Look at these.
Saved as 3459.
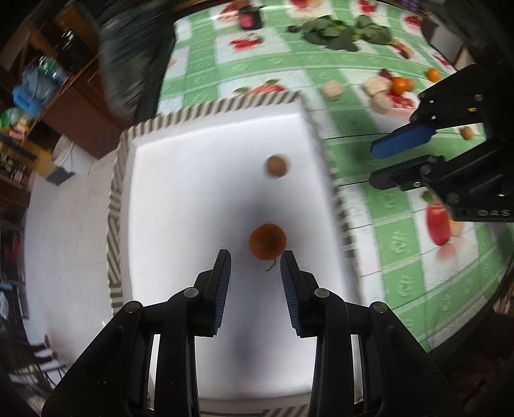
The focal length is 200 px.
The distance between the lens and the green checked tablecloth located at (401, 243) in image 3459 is 0.17 metres.
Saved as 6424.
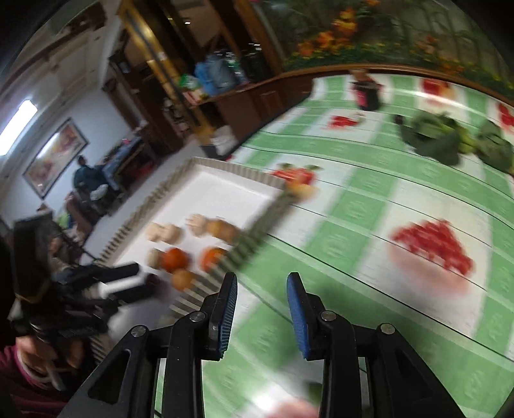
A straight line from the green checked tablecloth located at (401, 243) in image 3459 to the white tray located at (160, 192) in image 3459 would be 0.27 metres long.
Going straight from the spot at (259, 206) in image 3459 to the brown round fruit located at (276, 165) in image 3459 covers 0.04 metres.
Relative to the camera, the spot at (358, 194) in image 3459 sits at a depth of 0.19 metres.
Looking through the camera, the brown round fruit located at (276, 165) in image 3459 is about 0.18 metres away.
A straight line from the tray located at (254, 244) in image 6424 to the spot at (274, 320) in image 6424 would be 0.08 metres long.
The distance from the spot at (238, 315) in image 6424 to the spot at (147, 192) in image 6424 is 3.12 metres.
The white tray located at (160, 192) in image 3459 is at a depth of 0.21 metres.
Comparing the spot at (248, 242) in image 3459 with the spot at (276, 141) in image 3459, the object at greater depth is the spot at (276, 141) in image 3459.
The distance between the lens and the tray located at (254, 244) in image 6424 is 0.21 metres.
